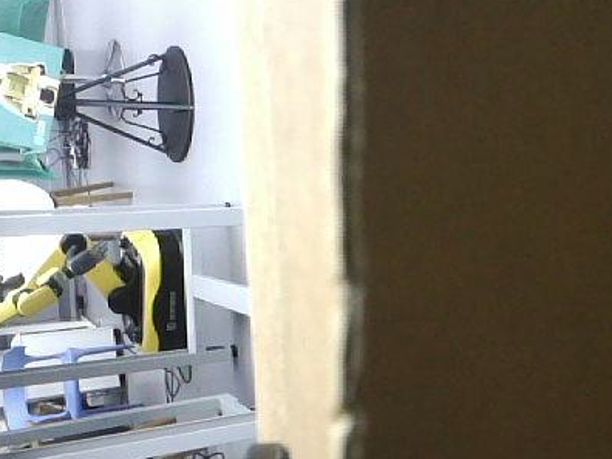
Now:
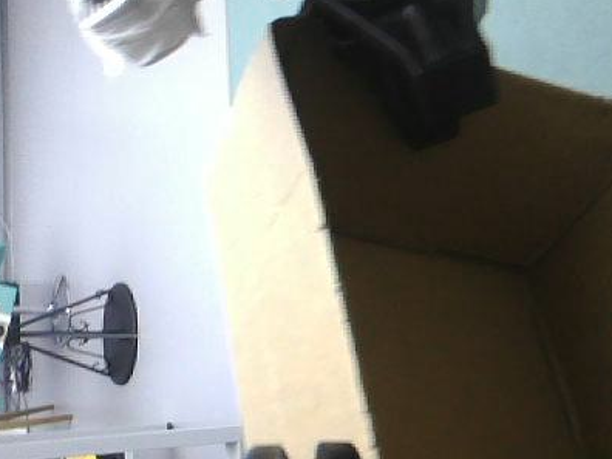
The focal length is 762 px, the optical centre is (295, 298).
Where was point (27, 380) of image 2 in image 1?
[86, 156]
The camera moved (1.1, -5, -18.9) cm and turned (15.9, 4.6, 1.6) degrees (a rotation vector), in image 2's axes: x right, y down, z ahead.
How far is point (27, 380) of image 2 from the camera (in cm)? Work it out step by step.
In image 1: (86, 156)
Lens distortion: small
Without the rotation = (86, 156) rotated by (-15.9, -4.6, -1.6) degrees = (20, 375)
Disparity in x = 20 − 27 = -7 px, too small to triangulate
Depth ≈ 497.2 cm
